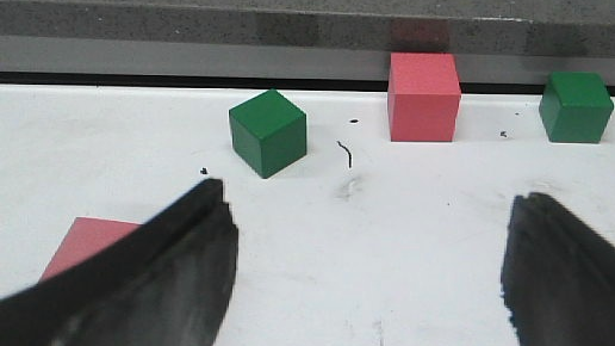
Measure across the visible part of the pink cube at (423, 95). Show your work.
Physical size: about 8.0 cm
Endpoints: (422, 139), (425, 54)
Apparent size = sqrt((425 - 422)^2 + (139 - 54)^2) = 85 px
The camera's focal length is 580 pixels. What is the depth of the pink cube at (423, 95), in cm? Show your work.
Distance from the camera = focal length * physical size / apparent size = 580 * 8.0 / 85 = 54.6 cm
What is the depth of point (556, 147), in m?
0.554
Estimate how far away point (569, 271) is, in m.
0.093
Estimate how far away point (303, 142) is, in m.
0.514
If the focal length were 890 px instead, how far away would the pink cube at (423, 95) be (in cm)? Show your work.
Distance from the camera = focal length * physical size / apparent size = 890 * 8.0 / 85 = 83.8 cm
